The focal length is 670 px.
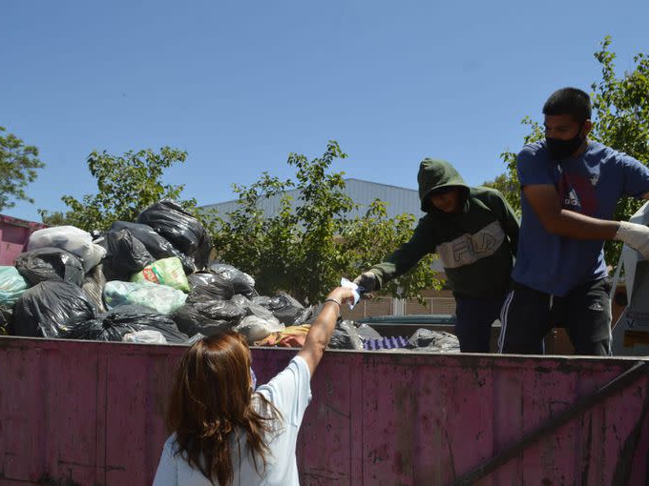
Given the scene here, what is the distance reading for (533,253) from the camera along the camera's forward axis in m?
2.83

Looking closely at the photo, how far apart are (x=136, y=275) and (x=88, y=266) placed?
1.22ft

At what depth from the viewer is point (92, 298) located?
16.3ft

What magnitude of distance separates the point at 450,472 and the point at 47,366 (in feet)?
6.36

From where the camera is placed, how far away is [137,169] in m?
14.2

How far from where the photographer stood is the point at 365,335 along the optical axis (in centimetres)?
525

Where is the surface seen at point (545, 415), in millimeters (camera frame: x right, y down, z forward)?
(728, 571, 2196)

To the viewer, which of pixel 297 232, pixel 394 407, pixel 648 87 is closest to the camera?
pixel 394 407

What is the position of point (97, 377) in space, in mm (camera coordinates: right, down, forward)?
(-1014, 604, 3031)

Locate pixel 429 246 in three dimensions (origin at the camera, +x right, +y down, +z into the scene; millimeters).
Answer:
(537, 17, 3404)

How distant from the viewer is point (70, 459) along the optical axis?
10.1 ft

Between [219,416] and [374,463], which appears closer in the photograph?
[219,416]

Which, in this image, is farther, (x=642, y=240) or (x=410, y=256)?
(x=410, y=256)

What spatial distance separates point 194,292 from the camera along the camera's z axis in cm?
526

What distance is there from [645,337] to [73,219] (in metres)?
13.2

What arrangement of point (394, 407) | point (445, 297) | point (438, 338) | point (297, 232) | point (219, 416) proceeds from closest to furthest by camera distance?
point (219, 416) → point (394, 407) → point (438, 338) → point (297, 232) → point (445, 297)

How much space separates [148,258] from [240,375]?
3.90 m

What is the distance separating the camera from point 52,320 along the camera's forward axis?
14.0 feet

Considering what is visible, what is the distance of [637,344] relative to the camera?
3.39 m

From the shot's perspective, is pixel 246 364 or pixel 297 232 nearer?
pixel 246 364

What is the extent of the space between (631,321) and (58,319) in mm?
3366

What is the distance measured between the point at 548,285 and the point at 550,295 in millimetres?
72

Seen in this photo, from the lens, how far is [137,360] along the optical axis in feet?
9.61
